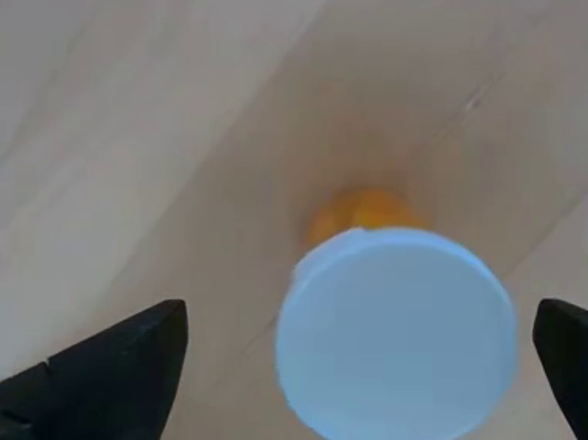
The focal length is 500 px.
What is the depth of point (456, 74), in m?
0.140
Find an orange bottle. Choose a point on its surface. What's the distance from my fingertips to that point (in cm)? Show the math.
Where the fingertips would meet: pixel (359, 328), depth ~ 11.0 cm
Orange bottle: pixel (394, 329), depth ~ 9.0 cm
Ahead = object depth - fingertip depth = 9.0 - 11.0 = -2.0 cm
Right of the fingertips ~ 0.5 cm
Down from the fingertips ~ -0.3 cm
Total distance = sqrt(ahead**2 + right**2 + down**2) = sqrt((-2.0)**2 + 0.5**2 + (-0.3)**2) = 2.1 cm
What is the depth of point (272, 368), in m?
0.168
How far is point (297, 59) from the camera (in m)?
0.139
